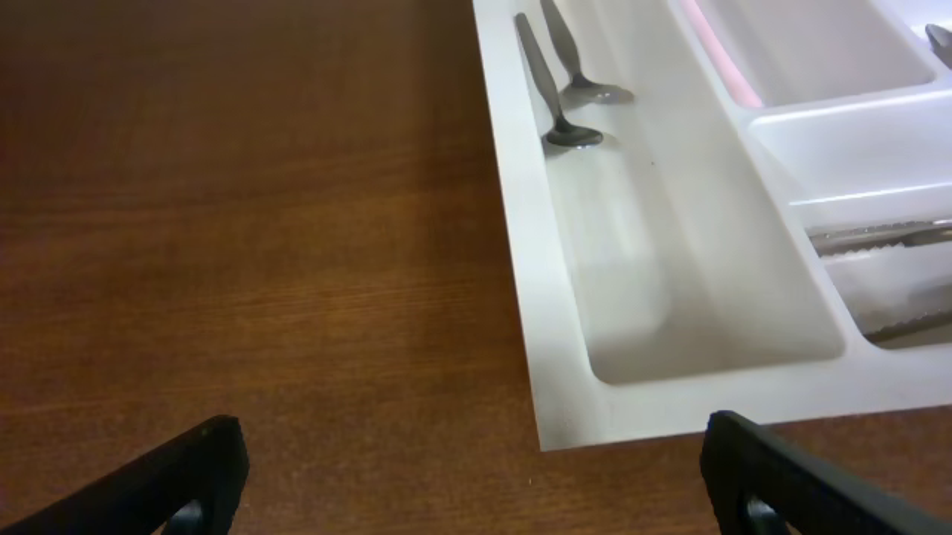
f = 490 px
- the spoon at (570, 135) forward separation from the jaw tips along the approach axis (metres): 0.18
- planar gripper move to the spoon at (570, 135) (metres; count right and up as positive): (0.05, 0.02)
